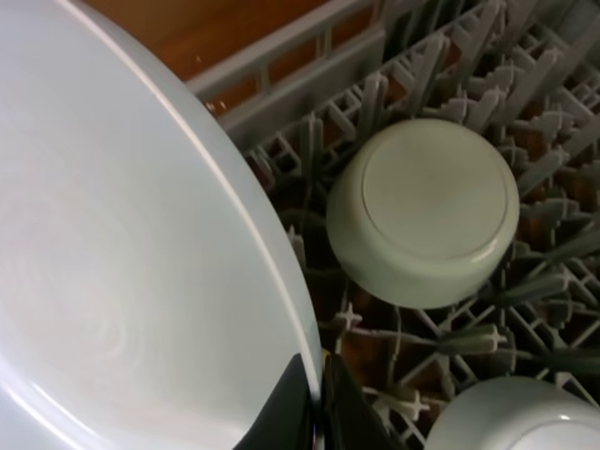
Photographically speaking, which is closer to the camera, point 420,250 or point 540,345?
point 420,250

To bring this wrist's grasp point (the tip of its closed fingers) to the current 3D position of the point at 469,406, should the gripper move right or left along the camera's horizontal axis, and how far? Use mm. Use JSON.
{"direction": "right", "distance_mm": 87}

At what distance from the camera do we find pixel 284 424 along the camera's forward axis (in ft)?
0.203

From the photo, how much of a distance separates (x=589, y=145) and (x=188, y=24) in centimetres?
37.3

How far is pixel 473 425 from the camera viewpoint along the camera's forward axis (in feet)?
0.654

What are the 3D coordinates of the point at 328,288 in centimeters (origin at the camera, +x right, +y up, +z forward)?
(2.1, -4.5, 29.1)

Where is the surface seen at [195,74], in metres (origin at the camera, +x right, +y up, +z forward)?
(-0.094, 0.137, 0.371)

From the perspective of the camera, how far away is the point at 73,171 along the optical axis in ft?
0.413

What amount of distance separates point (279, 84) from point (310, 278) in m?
0.142

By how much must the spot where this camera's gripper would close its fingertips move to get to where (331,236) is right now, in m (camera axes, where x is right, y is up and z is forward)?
(0.017, 0.027, 0.164)

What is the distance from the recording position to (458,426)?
0.680ft

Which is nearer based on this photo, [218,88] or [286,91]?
[218,88]

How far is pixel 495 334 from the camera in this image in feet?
0.857

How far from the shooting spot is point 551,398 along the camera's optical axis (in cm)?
19.4

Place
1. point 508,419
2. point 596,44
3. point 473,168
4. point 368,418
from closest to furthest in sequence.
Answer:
point 368,418 < point 508,419 < point 473,168 < point 596,44

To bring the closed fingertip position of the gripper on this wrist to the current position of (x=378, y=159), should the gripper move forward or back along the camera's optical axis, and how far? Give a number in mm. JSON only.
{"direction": "forward", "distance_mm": 139}

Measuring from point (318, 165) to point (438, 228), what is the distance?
0.373ft

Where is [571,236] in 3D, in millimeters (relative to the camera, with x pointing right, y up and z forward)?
(200, -9, 288)

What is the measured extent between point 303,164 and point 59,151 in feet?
0.653

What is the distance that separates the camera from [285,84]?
29.4 cm

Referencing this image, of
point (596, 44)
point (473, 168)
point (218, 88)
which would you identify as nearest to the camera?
point (473, 168)

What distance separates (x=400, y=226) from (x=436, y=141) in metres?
0.059

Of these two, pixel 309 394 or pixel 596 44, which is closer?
pixel 309 394

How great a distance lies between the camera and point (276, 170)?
32.1 cm

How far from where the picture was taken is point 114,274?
139mm

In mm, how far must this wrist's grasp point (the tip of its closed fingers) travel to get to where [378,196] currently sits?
146

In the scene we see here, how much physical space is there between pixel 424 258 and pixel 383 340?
90mm
